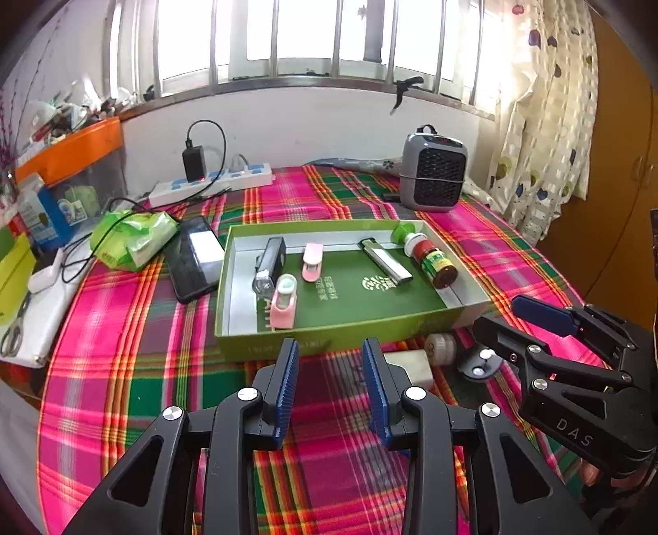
<question>What's the front-to-back distance from the green box near column 337, row 339 to the brown jar near column 440, row 268, relative to the camera?
(A) 1.8 centimetres
(B) 6.0 centimetres
(C) 1.0 centimetres
(D) 3.3 centimetres</question>
<answer>B</answer>
<question>depth of the small tape roll near column 440, row 347
(A) 37.5 centimetres
(B) 54.6 centimetres
(C) 17.7 centimetres
(D) 25.8 centimetres</question>
<answer>C</answer>
<question>the depth at the power strip near column 218, row 185?
(A) 41.7 centimetres
(B) 21.5 centimetres
(C) 156.7 centimetres
(D) 80.9 centimetres</question>
<answer>A</answer>
<question>Is the black flashlight near column 272, row 264 in front of the phone near column 193, row 257, as seen from the camera?
(A) Yes
(B) No</question>
<answer>A</answer>
<question>Let me check the distance from the green box near column 337, row 339 to the phone near column 193, row 257.
(A) 7.8 centimetres
(B) 32.2 centimetres
(C) 12.5 centimetres
(D) 20.1 centimetres</question>
<answer>D</answer>
<question>Nearer to camera: the green packet near column 132, row 240, or the grey heater near column 434, row 173?
(A) the green packet
(B) the grey heater</question>
<answer>A</answer>
<question>Can you estimate how far the silver lighter near column 386, row 264 is from the power strip near column 218, row 185?
(A) 34.4 centimetres
(B) 61.2 centimetres</question>
<answer>A</answer>
